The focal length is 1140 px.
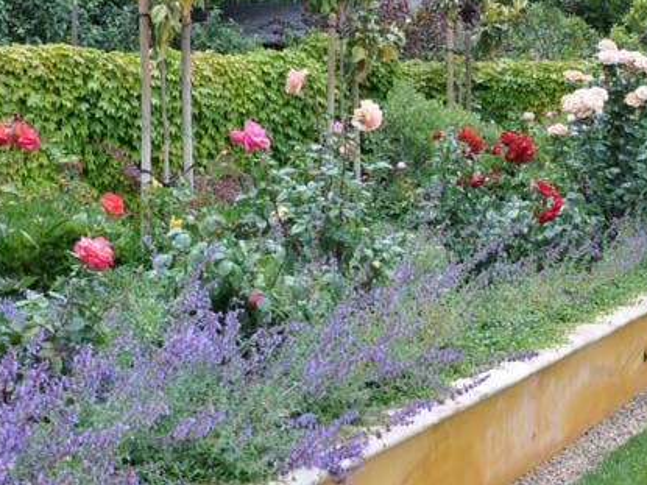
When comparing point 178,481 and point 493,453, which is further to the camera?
point 493,453

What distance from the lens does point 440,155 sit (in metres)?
6.52

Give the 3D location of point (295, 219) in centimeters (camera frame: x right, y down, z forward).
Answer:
(-12, -10, 467)

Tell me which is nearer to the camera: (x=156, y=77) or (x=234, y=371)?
(x=234, y=371)

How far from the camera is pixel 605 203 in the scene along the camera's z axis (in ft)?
24.2

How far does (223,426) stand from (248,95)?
660cm

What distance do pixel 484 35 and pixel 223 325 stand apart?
10.4 m

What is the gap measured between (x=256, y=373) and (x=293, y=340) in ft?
0.63

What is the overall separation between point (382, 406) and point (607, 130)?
13.7ft

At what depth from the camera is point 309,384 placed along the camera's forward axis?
3.39 metres

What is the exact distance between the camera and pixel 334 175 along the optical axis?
5.02 metres

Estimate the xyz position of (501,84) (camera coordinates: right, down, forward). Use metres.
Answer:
(1.76, -1.58, 11.79)

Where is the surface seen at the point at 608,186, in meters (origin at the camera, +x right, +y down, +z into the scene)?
(1.76, -0.35, 7.42)

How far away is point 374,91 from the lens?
11192mm

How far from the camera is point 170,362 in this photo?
297 centimetres

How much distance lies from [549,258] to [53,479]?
4116 millimetres

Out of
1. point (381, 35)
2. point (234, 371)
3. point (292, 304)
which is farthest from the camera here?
point (381, 35)

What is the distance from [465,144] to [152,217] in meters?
1.91

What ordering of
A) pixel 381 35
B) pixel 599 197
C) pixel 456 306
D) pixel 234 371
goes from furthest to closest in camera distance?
pixel 381 35 → pixel 599 197 → pixel 456 306 → pixel 234 371

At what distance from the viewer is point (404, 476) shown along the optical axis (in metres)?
3.64

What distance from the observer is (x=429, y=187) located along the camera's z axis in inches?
242

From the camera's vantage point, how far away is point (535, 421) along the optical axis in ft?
15.5

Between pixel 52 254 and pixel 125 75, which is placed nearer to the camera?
pixel 52 254
